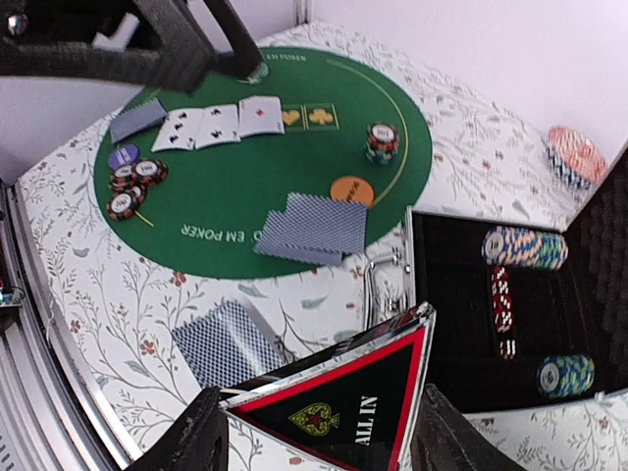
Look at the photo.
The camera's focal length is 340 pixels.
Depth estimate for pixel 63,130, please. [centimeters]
The camera is separated from pixel 63,130 by 45.1 cm.
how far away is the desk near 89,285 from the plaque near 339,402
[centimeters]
Straight-line distance, the plaque near 339,402 to the desk near 89,285: 33.0 cm.
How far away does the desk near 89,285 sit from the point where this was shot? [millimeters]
The desk near 89,285 is at a depth of 303 mm.
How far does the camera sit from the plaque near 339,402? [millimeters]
The distance from the camera to the plaque near 339,402 is 89 mm.
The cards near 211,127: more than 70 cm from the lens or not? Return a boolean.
false
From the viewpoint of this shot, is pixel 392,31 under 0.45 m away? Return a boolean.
false
